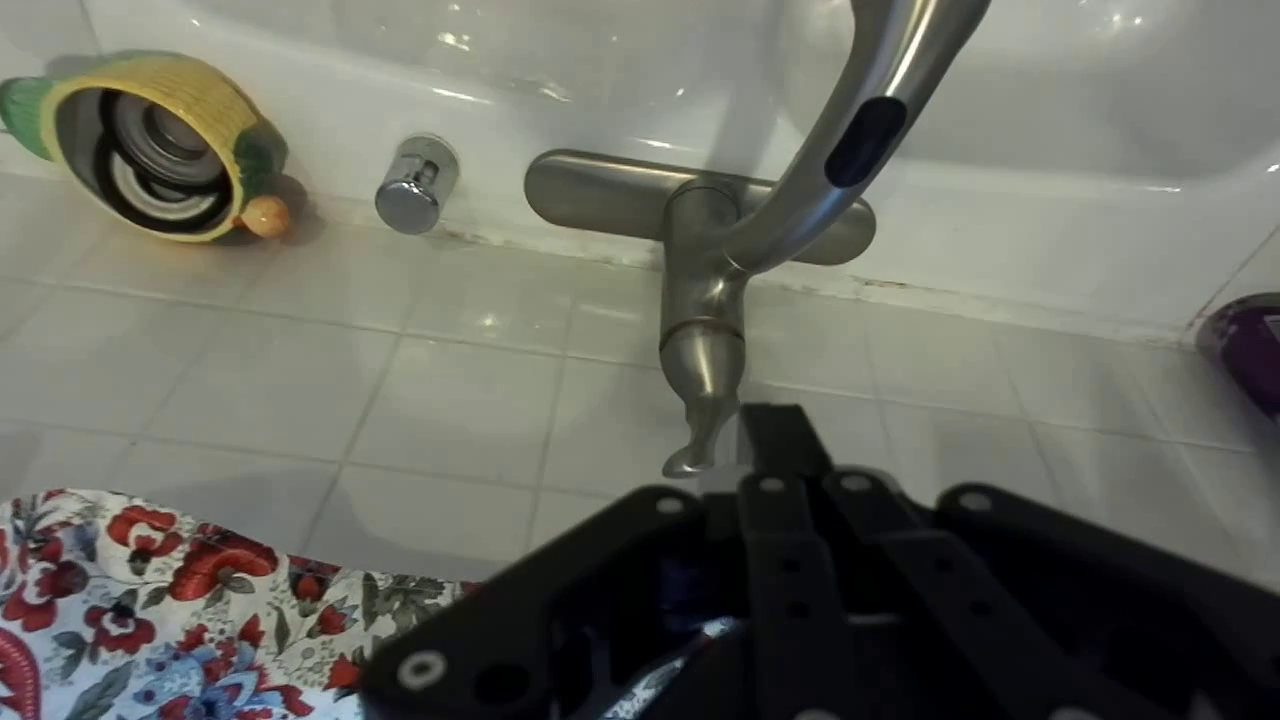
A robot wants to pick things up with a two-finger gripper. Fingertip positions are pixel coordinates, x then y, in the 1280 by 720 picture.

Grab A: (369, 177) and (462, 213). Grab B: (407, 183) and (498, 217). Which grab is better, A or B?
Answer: A

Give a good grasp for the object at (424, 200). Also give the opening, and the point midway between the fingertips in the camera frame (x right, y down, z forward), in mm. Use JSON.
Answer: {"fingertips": [[374, 160], [459, 209]], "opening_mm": 62, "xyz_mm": [-153, -121, 498]}

